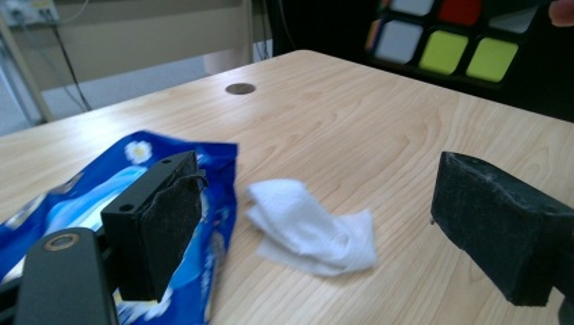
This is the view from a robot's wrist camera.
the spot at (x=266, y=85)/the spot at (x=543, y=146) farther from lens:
The spot at (x=266, y=85)
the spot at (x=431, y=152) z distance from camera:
33.6 centimetres
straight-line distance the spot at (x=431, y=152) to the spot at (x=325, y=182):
13.9 centimetres
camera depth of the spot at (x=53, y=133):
35.8 centimetres
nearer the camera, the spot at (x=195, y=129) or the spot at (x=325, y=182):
The spot at (x=325, y=182)
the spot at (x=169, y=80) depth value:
182.5 centimetres
